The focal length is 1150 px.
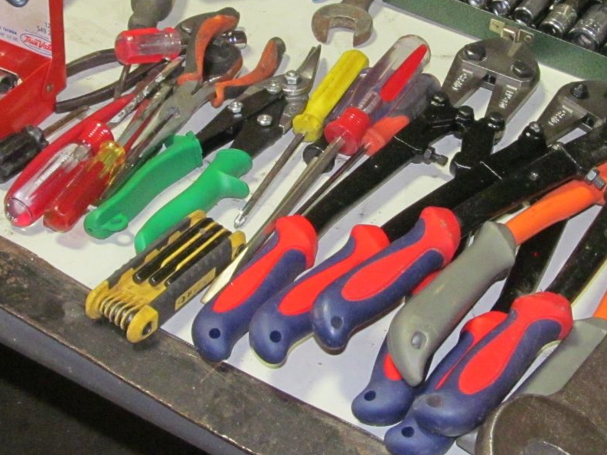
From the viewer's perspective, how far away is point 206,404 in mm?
852

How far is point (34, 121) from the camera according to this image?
42.0 inches

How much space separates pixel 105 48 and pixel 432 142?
1.16ft

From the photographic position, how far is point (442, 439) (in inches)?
32.5

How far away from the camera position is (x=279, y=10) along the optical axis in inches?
48.7

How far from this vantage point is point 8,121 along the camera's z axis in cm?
103

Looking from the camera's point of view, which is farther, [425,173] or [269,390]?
[425,173]

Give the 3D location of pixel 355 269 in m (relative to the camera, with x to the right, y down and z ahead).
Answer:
(0.04, 0.03, 0.89)

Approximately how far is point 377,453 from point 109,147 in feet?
1.21

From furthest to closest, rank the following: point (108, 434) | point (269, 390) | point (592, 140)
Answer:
point (108, 434) → point (592, 140) → point (269, 390)

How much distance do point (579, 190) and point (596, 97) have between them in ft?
0.42

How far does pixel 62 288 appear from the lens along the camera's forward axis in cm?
93

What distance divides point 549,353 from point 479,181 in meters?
0.18

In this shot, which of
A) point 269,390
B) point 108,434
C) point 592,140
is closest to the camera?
point 269,390

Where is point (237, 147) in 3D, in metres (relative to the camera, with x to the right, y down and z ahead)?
(-0.06, -0.07, 1.06)

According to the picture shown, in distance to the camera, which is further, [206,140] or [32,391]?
[32,391]

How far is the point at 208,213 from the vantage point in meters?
1.02

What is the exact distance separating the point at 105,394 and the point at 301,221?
0.68ft

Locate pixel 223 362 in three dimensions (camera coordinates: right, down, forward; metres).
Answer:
(-0.06, 0.10, 0.89)

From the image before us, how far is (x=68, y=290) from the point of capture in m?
0.93

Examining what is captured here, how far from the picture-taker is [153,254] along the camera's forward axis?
0.93m

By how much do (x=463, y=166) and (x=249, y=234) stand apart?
0.20 metres
